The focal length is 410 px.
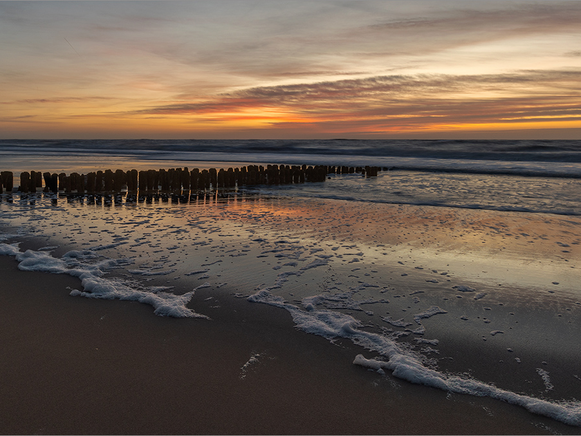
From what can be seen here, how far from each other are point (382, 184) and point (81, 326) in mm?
15642

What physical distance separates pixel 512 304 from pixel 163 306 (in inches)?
148

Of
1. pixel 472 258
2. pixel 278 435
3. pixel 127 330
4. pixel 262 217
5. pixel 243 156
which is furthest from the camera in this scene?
pixel 243 156

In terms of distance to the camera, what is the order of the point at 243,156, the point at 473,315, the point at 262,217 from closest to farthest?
the point at 473,315
the point at 262,217
the point at 243,156

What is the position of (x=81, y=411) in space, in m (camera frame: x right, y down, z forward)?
(-1.34, 1.24, 2.56)

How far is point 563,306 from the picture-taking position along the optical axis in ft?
15.6

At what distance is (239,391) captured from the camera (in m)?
2.88

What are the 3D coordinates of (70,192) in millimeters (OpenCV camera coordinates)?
(-6992, -797, 12659)

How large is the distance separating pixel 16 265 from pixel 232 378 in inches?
157

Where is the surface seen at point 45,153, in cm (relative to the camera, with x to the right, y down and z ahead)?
(-2473, -649, 4000)

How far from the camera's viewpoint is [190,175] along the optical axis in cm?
1475

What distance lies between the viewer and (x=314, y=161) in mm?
35786

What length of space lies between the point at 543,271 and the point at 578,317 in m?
1.65

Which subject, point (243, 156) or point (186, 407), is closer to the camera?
point (186, 407)

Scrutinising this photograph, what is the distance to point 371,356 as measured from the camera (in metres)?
3.50

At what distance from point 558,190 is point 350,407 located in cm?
1746

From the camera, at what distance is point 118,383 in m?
2.86

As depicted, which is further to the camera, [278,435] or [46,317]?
[46,317]

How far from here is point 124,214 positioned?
9255mm

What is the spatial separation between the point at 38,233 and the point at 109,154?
3927 cm

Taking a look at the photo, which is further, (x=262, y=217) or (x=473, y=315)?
(x=262, y=217)

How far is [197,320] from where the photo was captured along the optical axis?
3.97 meters

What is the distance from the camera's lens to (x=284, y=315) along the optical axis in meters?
4.19
